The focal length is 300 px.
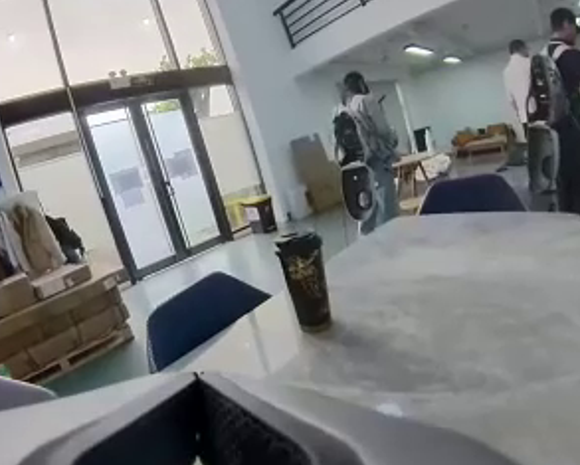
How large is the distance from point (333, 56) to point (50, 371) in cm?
506.8

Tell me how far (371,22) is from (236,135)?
246.5 cm

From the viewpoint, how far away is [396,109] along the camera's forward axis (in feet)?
18.622

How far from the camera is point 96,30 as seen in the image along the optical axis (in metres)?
2.887

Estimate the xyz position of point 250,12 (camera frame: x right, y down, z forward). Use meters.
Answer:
(-0.431, -3.495, 4.167)

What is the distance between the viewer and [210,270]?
3.354 m

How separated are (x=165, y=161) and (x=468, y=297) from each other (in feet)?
12.580

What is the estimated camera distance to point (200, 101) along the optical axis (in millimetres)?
3979

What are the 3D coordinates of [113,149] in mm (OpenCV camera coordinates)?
(-2134, -1066, 3203)

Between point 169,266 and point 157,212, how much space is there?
2.433 ft

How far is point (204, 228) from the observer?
4108mm

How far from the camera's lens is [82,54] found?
2.788 meters

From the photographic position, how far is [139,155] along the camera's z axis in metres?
3.440

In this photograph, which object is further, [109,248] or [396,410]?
[109,248]

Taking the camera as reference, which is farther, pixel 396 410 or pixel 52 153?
pixel 52 153

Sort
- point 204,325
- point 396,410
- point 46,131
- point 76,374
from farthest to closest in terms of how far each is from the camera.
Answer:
point 46,131 → point 76,374 → point 204,325 → point 396,410

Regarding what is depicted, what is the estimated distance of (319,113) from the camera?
16.537ft

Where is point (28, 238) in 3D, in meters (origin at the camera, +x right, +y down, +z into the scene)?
(-2.443, 0.065, 2.136)

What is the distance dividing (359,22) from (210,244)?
3.724 meters

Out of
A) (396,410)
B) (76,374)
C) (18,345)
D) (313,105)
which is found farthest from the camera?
(313,105)

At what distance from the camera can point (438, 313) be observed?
1.796ft

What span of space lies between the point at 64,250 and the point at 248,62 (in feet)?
12.003

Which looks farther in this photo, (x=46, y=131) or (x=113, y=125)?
(x=113, y=125)
